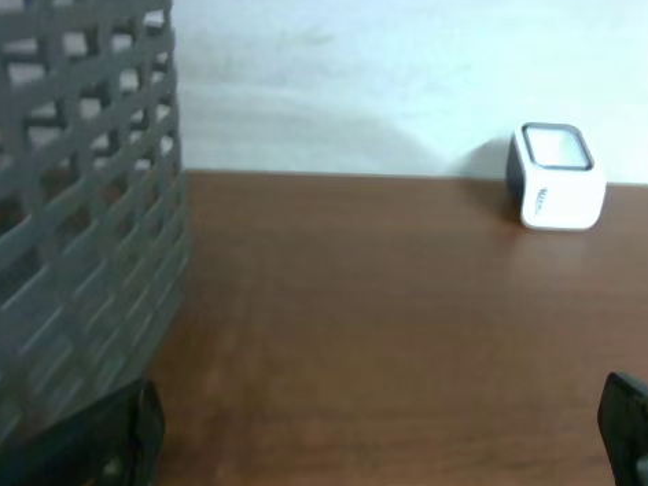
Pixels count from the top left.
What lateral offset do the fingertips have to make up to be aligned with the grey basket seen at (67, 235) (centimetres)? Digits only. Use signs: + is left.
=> 14.0
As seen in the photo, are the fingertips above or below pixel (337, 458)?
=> above
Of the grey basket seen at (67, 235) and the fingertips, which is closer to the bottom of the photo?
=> the fingertips
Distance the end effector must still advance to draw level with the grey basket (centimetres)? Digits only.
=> 10.7
